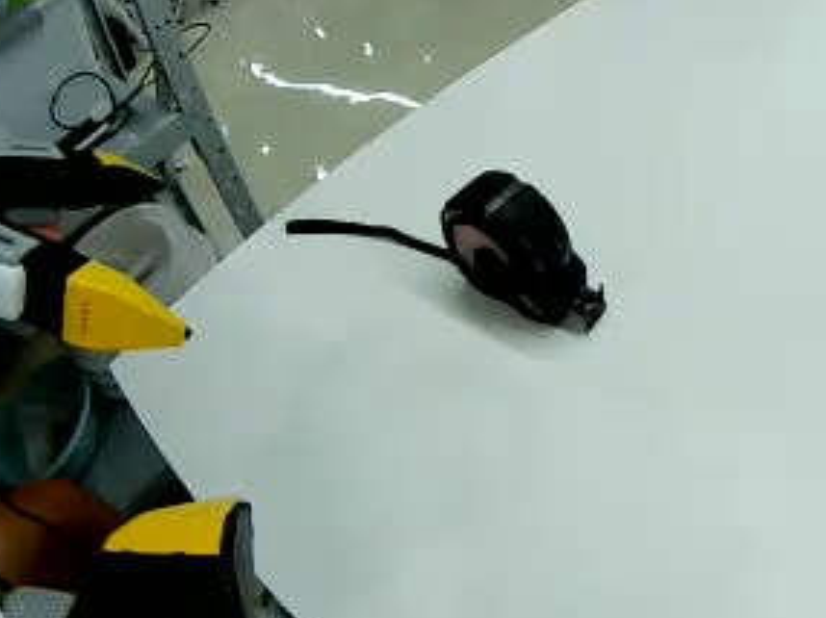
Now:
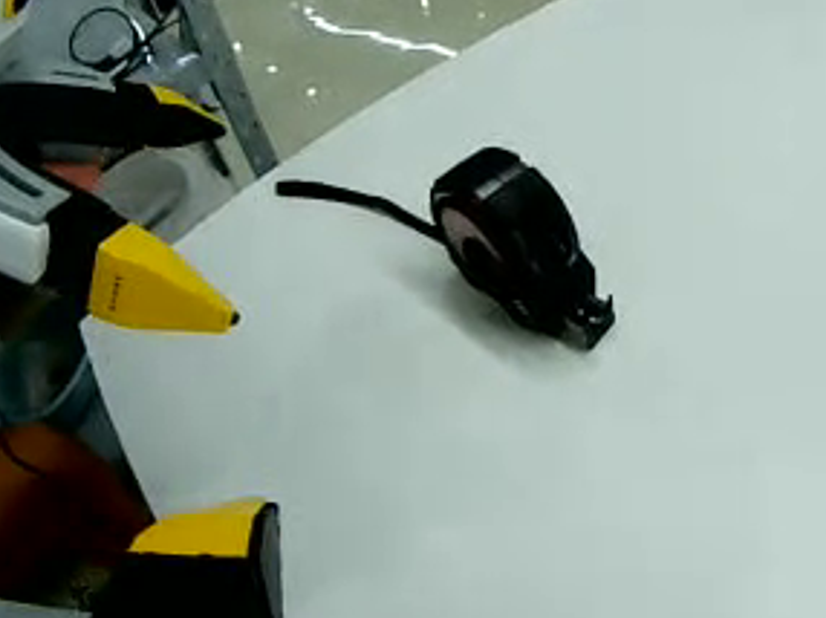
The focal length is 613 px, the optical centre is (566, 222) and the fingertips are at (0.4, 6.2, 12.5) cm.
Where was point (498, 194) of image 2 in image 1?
[503, 208]
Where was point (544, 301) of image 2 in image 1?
[546, 295]
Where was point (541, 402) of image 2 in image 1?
[546, 397]
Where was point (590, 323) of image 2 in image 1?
[586, 310]
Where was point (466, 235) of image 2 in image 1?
[477, 246]
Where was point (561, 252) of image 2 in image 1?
[558, 252]
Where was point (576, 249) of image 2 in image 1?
[569, 249]
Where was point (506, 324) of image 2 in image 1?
[513, 322]
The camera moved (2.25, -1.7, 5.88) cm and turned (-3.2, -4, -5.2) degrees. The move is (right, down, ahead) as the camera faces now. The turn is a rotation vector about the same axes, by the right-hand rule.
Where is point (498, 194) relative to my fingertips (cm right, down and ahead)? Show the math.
Same point in image 1: (503, 208)
Lens distortion: small
With the camera's turn undone = (503, 208) rotated by (3.2, 4, 5.2) degrees = (549, 170)
Parallax in x = 549 - 498 = 51 px
Pixels from centre = 549 - 566 = -17 px
Depth = (focal length * move right - pixels from centre * move ahead) / parallax = (613 * 2.25 - (-17) * 5.88) / 51 = (1379.25 - (-99.96)) / 51 = 1479.21 / 51 = 29.0 cm
Right of the camera = (x - centre x) * depth / focal length = (498 - 566) * 29.0 / 613 = -3.2 cm
Down from the camera = (y - centre y) * depth / focal length = (194 - 222) * 29.0 / 613 = -1.3 cm
Offset = (right, down, depth) - fingertips = (-3.2, -1.3, 29.0) - (0.4, 6.2, 12.5) = (-3.6, -7.5, 16.5) cm
Is that point where the fingertips would close? no
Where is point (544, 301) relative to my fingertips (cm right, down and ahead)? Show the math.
Same point in image 1: (546, 295)
Lens distortion: small
With the camera's turn undone = (546, 295) rotated by (3.2, 4, 5.2) degrees = (584, 260)
Parallax in y = 260 - 301 = -41 px
Pixels from centre = 260 - 222 = 38 px
Depth = (focal length * move down - pixels from centre * move ahead) / parallax = (613 * (-1.7) - 38 * 5.88) / (-41) = (-1042.1 - 223.44) / (-41) = -1265.54 / (-41) = 30.9 cm
Right of the camera = (x - centre x) * depth / focal length = (544 - 566) * 30.9 / 613 = -1.1 cm
Down from the camera = (y - centre y) * depth / focal length = (301 - 222) * 30.9 / 613 = 4.0 cm
Offset = (right, down, depth) - fingertips = (-1.1, 4.0, 30.9) - (0.4, 6.2, 12.5) = (-1.5, -2.2, 18.4) cm
Is that point where the fingertips would close? no
